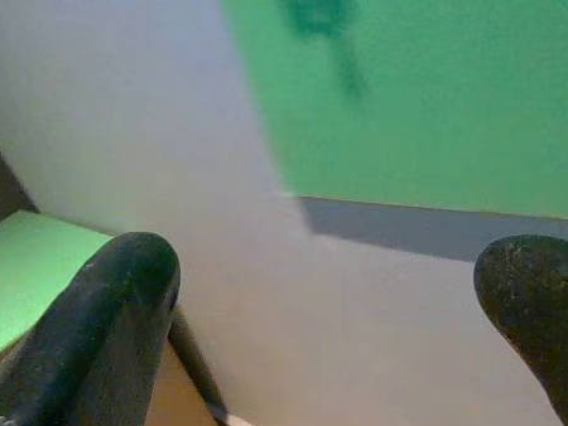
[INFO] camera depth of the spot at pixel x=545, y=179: 27.8 cm
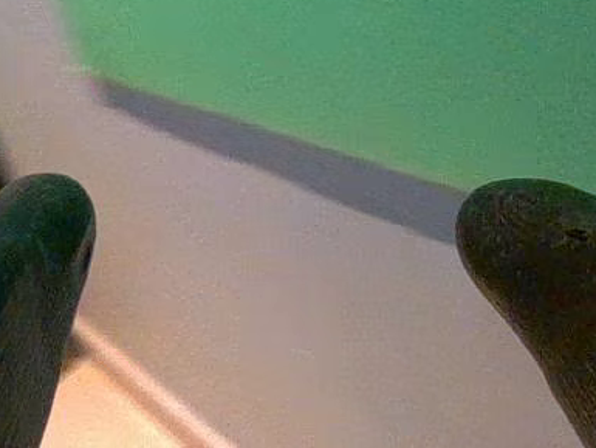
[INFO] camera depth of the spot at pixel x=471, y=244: 10.3 cm
